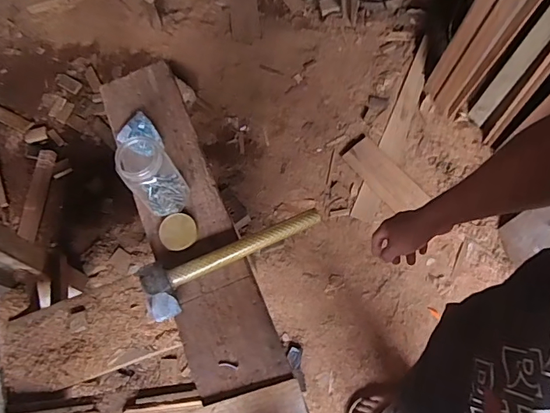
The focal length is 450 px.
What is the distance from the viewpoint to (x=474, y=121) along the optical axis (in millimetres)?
1563

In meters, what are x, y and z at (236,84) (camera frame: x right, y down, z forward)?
(-0.142, -0.444, 1.675)

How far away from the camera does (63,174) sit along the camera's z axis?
60.29 inches

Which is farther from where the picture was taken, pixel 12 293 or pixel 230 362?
pixel 12 293

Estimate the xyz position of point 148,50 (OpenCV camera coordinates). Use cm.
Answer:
(-47.3, -57.8, 170.2)

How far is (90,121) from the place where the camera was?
161.9 centimetres

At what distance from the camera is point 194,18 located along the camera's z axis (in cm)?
176.4

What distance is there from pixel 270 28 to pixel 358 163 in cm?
65.8

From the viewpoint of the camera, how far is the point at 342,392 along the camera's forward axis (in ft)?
4.26

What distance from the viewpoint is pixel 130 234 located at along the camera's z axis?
4.856 ft

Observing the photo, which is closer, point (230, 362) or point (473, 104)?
point (230, 362)

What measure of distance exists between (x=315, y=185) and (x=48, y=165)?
907mm

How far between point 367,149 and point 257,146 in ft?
1.25

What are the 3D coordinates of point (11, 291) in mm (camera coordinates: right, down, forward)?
(-609, 197, 1020)

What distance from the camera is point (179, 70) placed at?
1697mm

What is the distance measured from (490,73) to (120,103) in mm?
1188

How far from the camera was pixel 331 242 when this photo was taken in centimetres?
147.0

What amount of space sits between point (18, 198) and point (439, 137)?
1447mm

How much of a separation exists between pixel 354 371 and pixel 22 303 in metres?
0.91

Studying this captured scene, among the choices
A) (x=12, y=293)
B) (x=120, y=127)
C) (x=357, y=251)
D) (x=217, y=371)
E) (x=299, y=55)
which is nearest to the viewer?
(x=217, y=371)

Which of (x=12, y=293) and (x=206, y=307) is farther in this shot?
(x=12, y=293)

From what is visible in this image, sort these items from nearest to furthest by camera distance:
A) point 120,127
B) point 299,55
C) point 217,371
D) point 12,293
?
point 217,371, point 120,127, point 12,293, point 299,55

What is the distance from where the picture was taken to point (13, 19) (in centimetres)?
177.2
